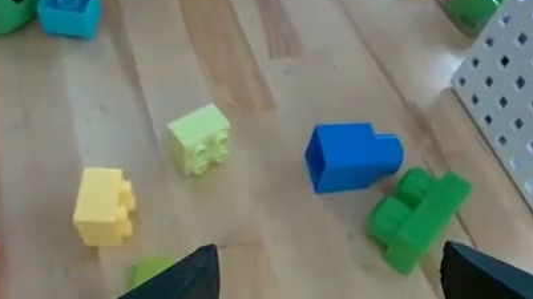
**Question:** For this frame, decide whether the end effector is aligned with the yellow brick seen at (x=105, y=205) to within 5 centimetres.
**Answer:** No.

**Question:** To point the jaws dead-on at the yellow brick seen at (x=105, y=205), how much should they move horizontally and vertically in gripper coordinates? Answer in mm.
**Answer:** Left by 109 millimetres, then down by 26 millimetres.

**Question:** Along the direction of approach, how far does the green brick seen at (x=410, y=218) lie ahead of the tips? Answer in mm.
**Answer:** 132 millimetres.

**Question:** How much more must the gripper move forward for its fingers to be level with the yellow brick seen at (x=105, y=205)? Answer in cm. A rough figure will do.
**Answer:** 11 centimetres.

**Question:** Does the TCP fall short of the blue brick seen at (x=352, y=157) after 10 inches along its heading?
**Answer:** No.

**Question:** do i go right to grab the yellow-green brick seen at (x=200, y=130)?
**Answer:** No.

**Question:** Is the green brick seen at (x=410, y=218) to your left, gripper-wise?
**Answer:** No.

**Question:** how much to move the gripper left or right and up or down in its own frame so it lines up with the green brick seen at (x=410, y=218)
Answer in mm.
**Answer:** Right by 51 millimetres, then down by 44 millimetres.

